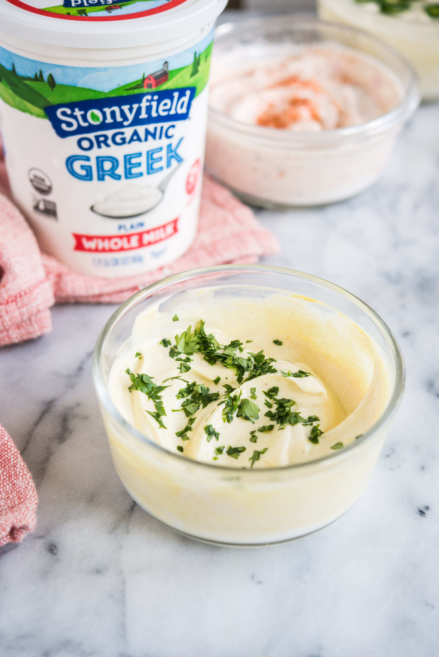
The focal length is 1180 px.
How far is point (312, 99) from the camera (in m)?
0.698
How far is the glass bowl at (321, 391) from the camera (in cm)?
52.0
